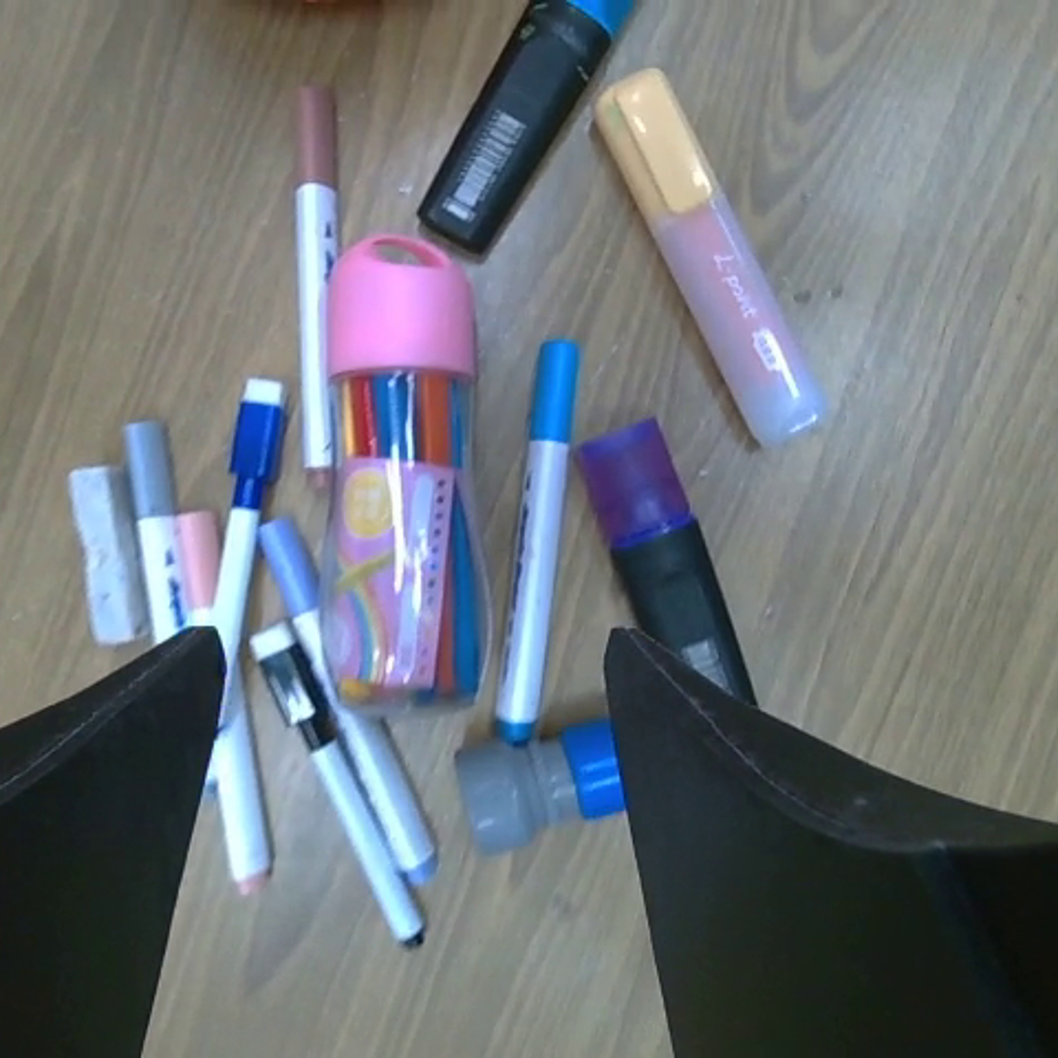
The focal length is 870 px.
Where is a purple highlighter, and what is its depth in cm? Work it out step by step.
Location: (664, 554)
Edges: (624, 589), (711, 557)
Size in pixels = sqrt((711 - 624)^2 + (589 - 557)^2) = 93 px
True size ≈ 2.7 cm
Distance = focal length * true size / size in pixels = 870 * 2.7 / 93 = 25.3 cm
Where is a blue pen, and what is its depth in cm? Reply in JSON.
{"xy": [534, 530], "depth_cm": 26.4}
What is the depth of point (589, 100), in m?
0.266
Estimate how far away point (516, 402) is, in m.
0.272
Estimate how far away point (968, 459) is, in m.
0.263
